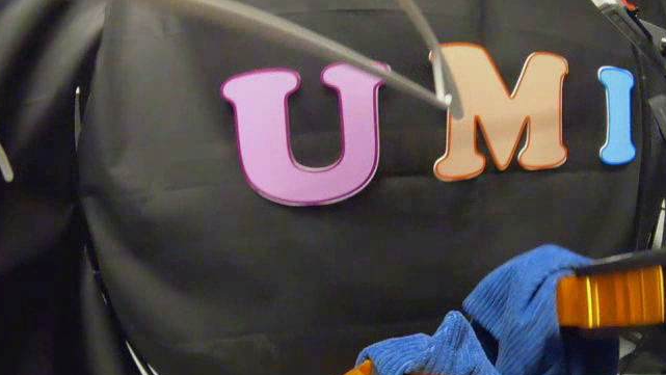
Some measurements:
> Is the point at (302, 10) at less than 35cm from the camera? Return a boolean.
false
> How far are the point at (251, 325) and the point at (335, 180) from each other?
37.0cm
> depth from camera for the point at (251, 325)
60.4cm
